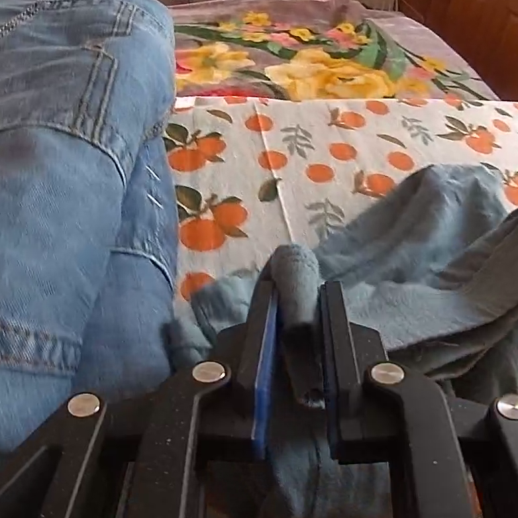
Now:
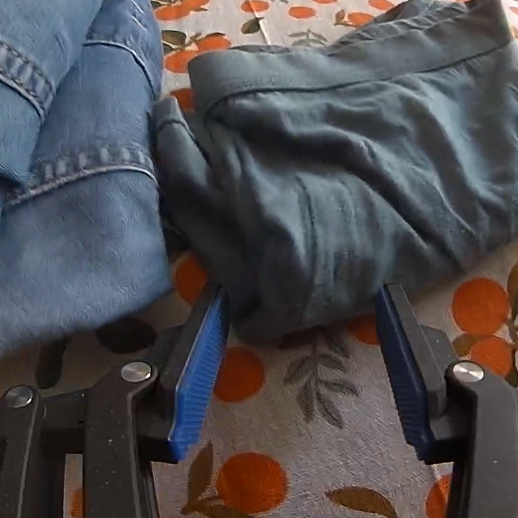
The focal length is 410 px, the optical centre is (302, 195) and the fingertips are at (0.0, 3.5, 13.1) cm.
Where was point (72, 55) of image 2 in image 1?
[94, 298]
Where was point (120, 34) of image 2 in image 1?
[137, 234]
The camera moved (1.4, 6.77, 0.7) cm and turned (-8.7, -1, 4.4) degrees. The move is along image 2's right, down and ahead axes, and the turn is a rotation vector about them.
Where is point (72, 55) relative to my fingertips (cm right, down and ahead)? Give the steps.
Same point in image 1: (94, 298)
Lens distortion: too large to triangulate
Depth ~ 11.1 cm
Right of the camera ~ -7.4 cm
Down from the camera ~ -4.5 cm
From the fingertips = (right, down, depth) - fingertips = (-7.4, -4.5, 11.1) - (0.0, 3.5, 13.1) = (-7.4, -8.0, -2.0) cm
Would closing now pinch that exact spot? no
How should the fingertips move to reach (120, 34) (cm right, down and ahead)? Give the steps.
Same point in image 1: (137, 234)
Lens distortion: too large to triangulate
Depth ~ 15.0 cm
Right of the camera ~ -7.6 cm
Down from the camera ~ -6.7 cm
From the fingertips = (right, down, depth) - fingertips = (-7.6, -6.7, 15.0) - (0.0, 3.5, 13.1) = (-7.6, -10.2, 1.9) cm
Would closing now pinch that exact spot? no
